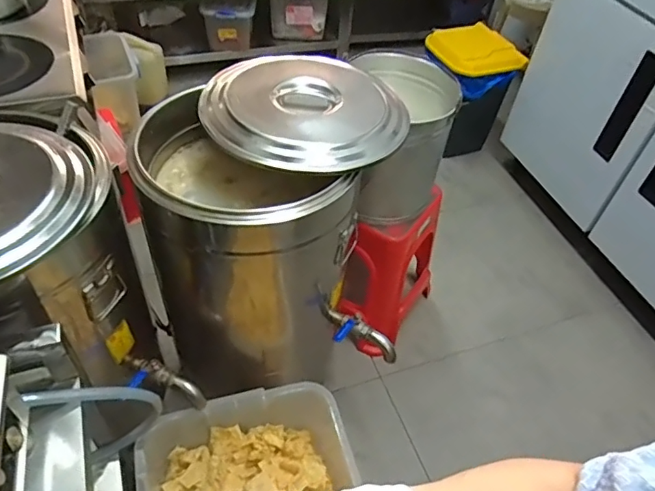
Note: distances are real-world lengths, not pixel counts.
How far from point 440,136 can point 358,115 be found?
0.961ft

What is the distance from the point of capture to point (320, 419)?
1.17 m

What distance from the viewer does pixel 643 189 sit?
5.109ft

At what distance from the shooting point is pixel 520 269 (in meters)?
1.90

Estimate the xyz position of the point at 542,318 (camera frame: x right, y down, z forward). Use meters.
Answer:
(0.731, 0.248, 1.748)

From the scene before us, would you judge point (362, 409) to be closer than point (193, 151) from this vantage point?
No

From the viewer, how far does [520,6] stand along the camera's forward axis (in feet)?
7.55

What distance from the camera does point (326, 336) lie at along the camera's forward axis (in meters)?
1.26

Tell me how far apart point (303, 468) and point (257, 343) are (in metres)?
0.29

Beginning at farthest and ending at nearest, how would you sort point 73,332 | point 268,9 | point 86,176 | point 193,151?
point 268,9 → point 193,151 → point 73,332 → point 86,176

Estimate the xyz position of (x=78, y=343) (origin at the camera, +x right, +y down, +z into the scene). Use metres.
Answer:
(-0.501, 0.197, 1.036)

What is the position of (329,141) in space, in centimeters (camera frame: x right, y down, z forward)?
(0.4, -19.9, 98.8)

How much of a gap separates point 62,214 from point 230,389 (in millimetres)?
630

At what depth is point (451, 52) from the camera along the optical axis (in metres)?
1.97

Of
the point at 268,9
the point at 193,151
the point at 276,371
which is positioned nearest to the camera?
the point at 193,151

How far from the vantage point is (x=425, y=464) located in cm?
138.7

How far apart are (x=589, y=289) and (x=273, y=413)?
127.2cm

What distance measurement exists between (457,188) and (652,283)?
771 millimetres

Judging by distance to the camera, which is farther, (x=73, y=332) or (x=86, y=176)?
(x=73, y=332)

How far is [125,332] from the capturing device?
1.04 metres

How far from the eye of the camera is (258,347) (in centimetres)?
121.0

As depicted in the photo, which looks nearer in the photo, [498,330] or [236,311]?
[236,311]

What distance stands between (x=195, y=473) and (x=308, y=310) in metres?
0.43
